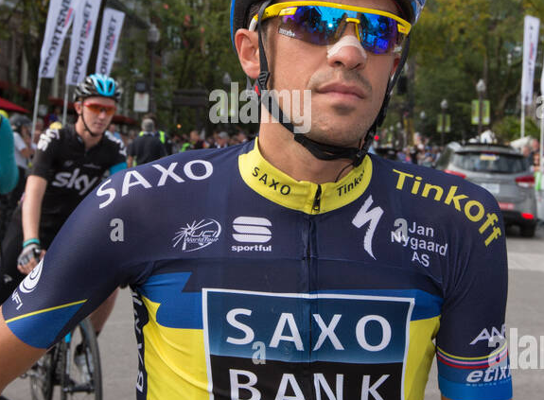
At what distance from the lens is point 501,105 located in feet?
215

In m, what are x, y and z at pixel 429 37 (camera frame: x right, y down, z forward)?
(5.07, -5.23, 30.45)

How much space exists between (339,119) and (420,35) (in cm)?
2922

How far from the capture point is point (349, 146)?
5.85 ft

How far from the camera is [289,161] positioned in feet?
6.22

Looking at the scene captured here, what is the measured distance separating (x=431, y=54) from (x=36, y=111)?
1749 centimetres

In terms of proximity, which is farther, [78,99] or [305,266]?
[78,99]

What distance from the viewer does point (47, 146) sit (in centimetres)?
573

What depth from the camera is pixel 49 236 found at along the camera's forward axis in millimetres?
5889

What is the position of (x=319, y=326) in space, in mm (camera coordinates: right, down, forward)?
(88, 234, 1784)

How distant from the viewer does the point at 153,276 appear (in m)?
1.82

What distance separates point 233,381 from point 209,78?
174 feet

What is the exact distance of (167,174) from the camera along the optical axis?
1.90m

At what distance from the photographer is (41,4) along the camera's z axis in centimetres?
2959

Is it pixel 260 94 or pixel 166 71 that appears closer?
pixel 260 94

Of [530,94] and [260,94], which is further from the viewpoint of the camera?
[530,94]

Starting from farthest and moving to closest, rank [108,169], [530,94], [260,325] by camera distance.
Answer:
[530,94]
[108,169]
[260,325]

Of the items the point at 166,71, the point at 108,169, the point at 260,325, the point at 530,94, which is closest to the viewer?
the point at 260,325

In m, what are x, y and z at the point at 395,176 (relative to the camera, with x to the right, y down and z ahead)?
(0.26, -0.05, 1.97)

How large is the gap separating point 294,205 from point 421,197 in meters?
0.26

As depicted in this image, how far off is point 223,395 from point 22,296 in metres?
0.41

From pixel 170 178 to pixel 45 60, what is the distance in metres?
18.1

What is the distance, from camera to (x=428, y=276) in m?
1.83
